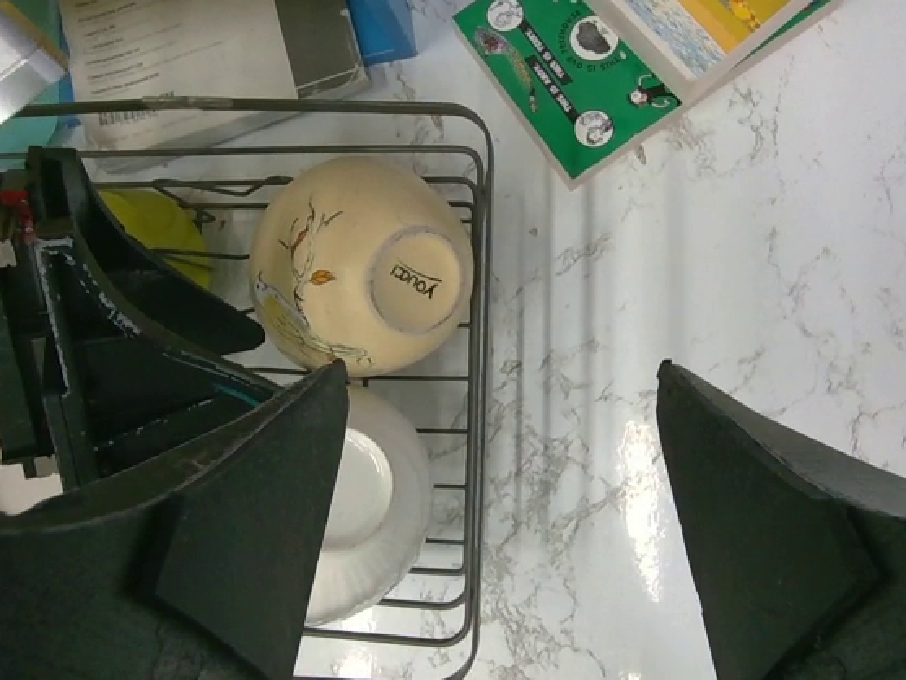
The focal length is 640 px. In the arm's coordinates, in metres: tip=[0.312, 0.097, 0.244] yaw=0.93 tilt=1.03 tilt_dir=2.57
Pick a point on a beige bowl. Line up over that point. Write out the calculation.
Beige bowl: at (360, 256)
Spot straight below the gripper: (549, 388)
Gap right in the image ~ -0.071 m
Gap up in the image ~ 0.054 m
Image right, in the arm's axes = (cos(yaw), sin(yaw)) = (cos(0.93), sin(0.93)) = (0.598, 0.802)
Image up, in the arm's axes = (-sin(yaw), cos(yaw)) = (-0.802, 0.598)
Move = gap right * image right + gap up * image up = -0.071 * (0.598, 0.802) + 0.054 * (-0.802, 0.598) = (-0.086, -0.025) m
New position = tip + move = (0.312, 0.097) + (-0.086, -0.025) = (0.226, 0.072) m
Length of the move = sqrt((-0.086)**2 + (-0.025)**2) = 0.090 m
Lined up before moving (within 0.02 m)? 0.090 >= 0.02, so no
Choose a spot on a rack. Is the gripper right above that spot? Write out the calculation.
Rack: at (422, 632)
Spot straight below the gripper: (549, 388)
Gap right in the image ~ -0.075 m
Gap up in the image ~ -0.140 m
Image right, in the arm's axes = (cos(yaw), sin(yaw)) = (cos(0.93), sin(0.93)) = (0.598, 0.802)
Image up, in the arm's axes = (-sin(yaw), cos(yaw)) = (-0.802, 0.598)
Move = gap right * image right + gap up * image up = -0.075 * (0.598, 0.802) + (-0.140) * (-0.802, 0.598) = (0.067, -0.144) m
New position = tip + move = (0.312, 0.097) + (0.067, -0.144) = (0.379, -0.047) m
Length of the move = sqrt(0.067**2 + (-0.144)**2) = 0.159 m
Lined up (within 0.02 m)? 0.159 >= 0.02, so no
